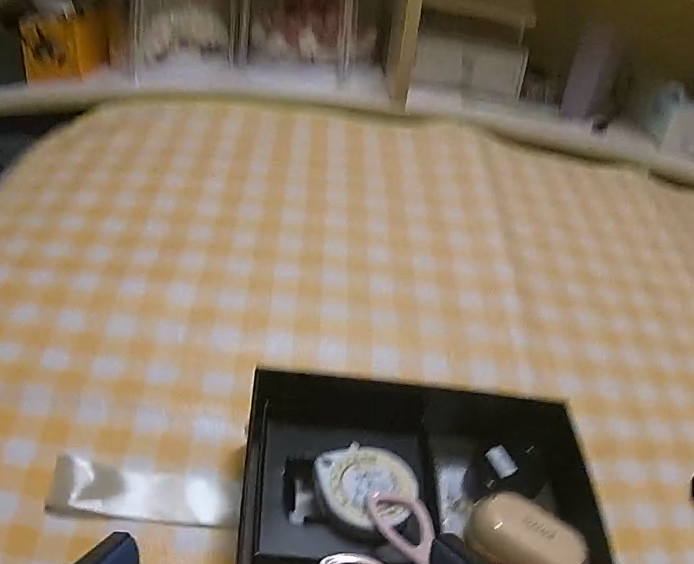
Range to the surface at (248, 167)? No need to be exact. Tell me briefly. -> Around 0.60 m.
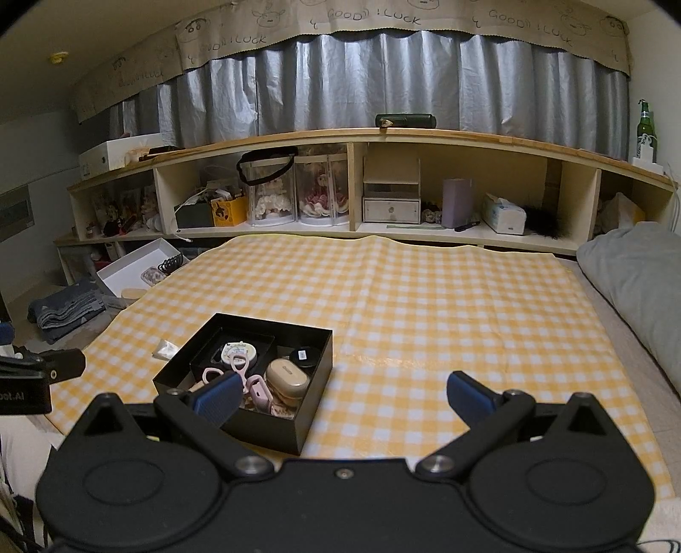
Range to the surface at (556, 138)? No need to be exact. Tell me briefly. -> Around 0.85 m.
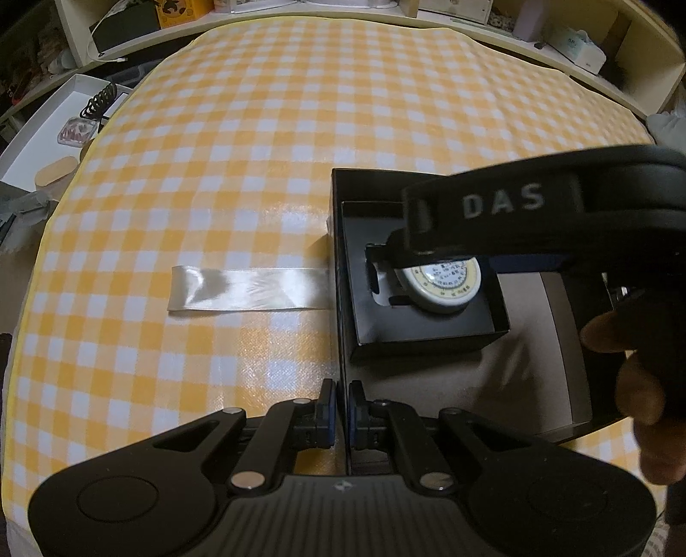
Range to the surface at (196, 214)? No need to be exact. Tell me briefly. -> Around 0.24 m.
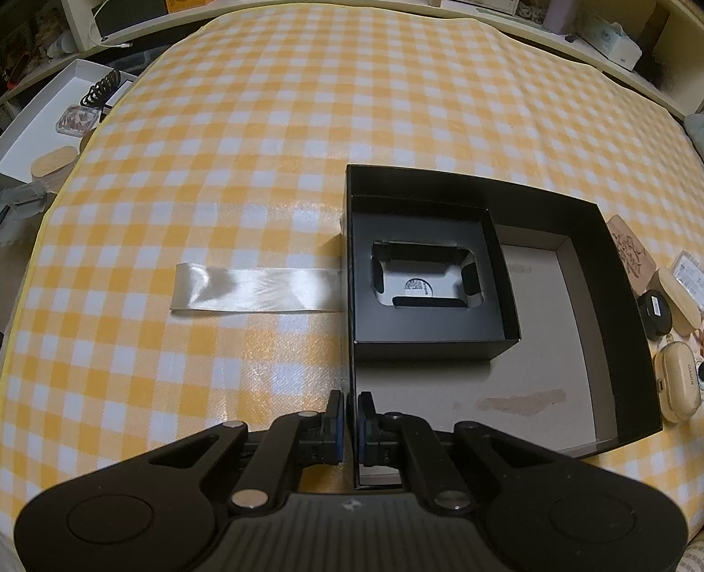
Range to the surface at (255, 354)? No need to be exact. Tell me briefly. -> Around 0.21 m.
